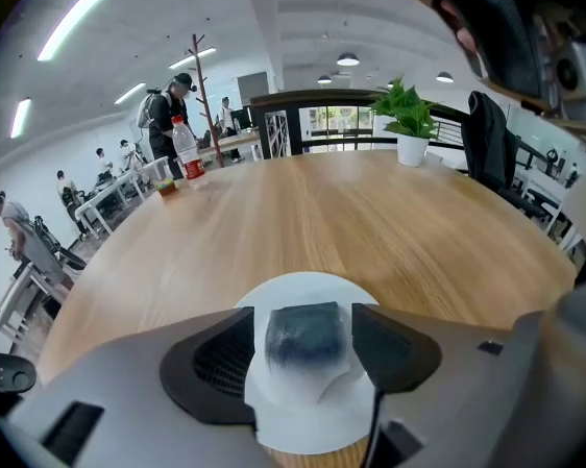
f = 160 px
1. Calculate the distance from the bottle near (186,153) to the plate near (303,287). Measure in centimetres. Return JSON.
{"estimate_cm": 49.2}
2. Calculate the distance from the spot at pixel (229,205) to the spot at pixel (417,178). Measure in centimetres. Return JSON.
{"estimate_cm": 48.3}
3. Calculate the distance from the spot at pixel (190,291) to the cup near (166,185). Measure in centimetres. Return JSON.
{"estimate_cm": 49.6}
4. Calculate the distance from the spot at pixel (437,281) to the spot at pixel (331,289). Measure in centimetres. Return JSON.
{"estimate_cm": 12.9}
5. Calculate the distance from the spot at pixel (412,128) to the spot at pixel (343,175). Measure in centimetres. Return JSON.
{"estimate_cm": 28.4}
